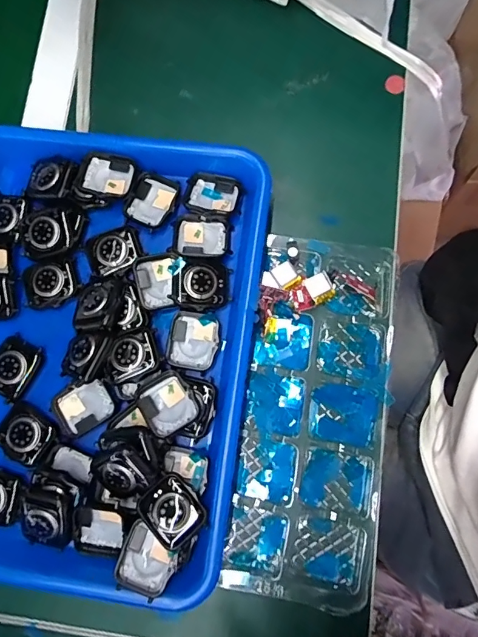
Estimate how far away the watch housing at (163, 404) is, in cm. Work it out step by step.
Opposite edges: (153, 380), (183, 428)
True span: about 4.0 cm
Apparent span = sqrt((183 - 153)^2 + (428 - 380)^2) = 57 px
Focal length: about 450 px
Depth = focal length * true span / apparent span = 450 * 4.0 / 57 = 31.6 cm
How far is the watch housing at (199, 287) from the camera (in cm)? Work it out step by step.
Opposite edges: (172, 283), (228, 283)
True span: about 4.2 cm
Apparent span = 228 - 172 = 56 px
Depth = focal length * true span / apparent span = 450 * 4.2 / 56 = 33.8 cm
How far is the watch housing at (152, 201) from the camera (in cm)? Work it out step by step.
Opposite edges: (163, 177), (142, 225)
True span: about 4.1 cm
Apparent span = sqrt((163 - 142)^2 + (225 - 177)^2) = 52 px
Depth = focal length * true span / apparent span = 450 * 4.1 / 52 = 35.5 cm
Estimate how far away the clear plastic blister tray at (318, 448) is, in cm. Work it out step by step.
Opposite edges: (343, 244), (292, 601)
True span: about 27.0 cm
Apparent span = sqrt((343 - 292)^2 + (601 - 244)^2) = 361 px
Depth = focal length * true span / apparent span = 450 * 27.0 / 361 = 33.7 cm
